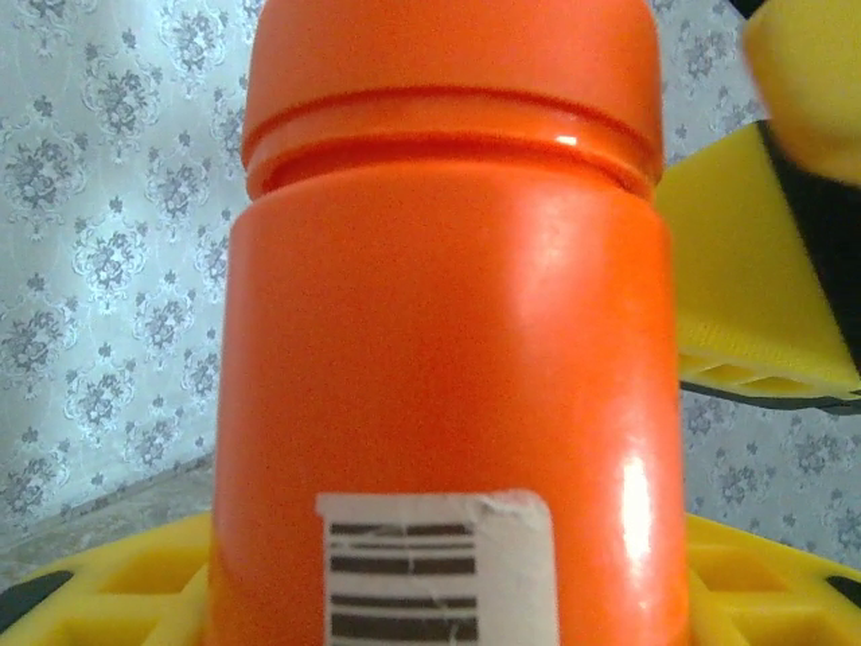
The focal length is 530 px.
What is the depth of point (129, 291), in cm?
47.6
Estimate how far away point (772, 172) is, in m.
0.105
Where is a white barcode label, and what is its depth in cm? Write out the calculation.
Location: (423, 568)
Endpoints: (325, 571), (554, 568)
Span in pixels = sqrt((554 - 325)**2 + (571 - 568)**2) = 229 px
Physical span ~ 2.1 cm
Distance from the camera = focal length * physical span / span in pixels = 530 * 2.1 / 229 = 4.9 cm
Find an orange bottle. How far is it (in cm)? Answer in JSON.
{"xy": [450, 464], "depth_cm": 4.8}
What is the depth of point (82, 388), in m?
0.461
